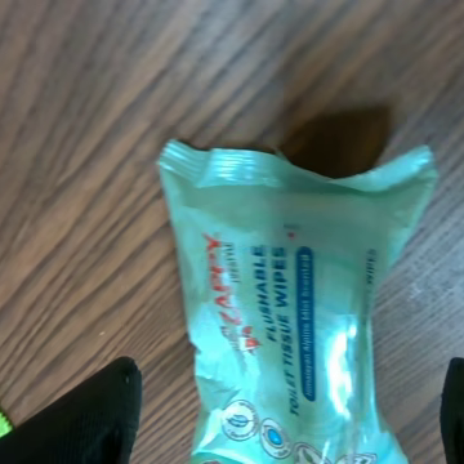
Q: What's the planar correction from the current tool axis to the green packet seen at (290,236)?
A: Aligning the claw with the green packet seen at (290,236) in gripper coordinates takes 0.2 cm to the right and 2.1 cm up.
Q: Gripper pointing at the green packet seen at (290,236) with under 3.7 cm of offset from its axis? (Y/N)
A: Y.
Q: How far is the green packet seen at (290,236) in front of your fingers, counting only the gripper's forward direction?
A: The green packet seen at (290,236) is 3.1 cm ahead.
